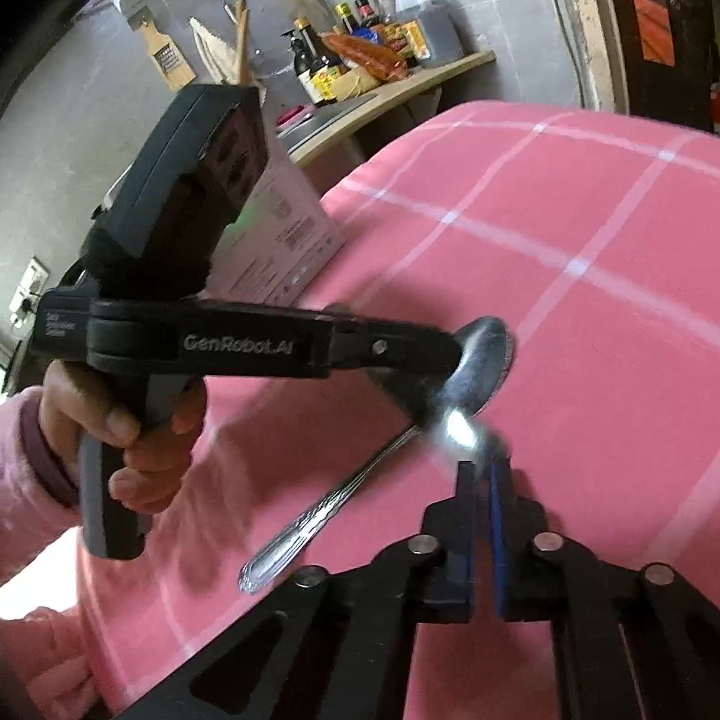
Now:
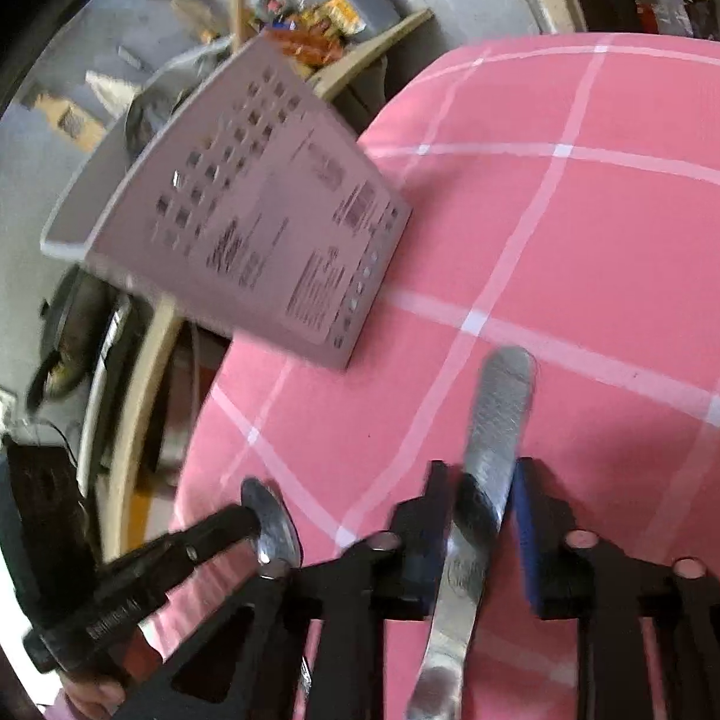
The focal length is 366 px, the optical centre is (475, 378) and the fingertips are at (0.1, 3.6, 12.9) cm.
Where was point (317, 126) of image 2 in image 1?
[278, 175]
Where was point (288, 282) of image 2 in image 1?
[232, 275]
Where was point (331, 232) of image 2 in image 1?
[273, 248]
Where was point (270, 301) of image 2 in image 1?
[217, 282]
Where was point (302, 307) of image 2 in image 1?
[239, 292]
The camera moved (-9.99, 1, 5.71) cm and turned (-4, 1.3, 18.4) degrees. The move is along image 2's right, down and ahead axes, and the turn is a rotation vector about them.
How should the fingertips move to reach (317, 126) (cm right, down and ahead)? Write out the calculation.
Same point in image 1: (278, 175)
Lens distortion: too large to triangulate
Depth ≈ 11.4 cm
Right of the camera ≈ -6.5 cm
Down from the camera ≈ -10.5 cm
Offset = (right, down, depth) - fingertips = (-6.5, -10.5, 11.4) - (0.1, 3.6, 12.9) = (-6.6, -14.1, -1.5) cm
If I closed now, would that point be between the fingertips? no
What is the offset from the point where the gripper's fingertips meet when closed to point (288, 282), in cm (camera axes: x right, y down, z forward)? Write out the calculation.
Same point in image 1: (232, 275)
Lens distortion: too large to triangulate
Depth ≈ 12.7 cm
Right of the camera ≈ -7.4 cm
Down from the camera ≈ -3.8 cm
Offset = (right, down, depth) - fingertips = (-7.4, -3.8, 12.7) - (0.1, 3.6, 12.9) = (-7.5, -7.4, -0.2) cm
If I closed now, would that point be between the fingertips? no
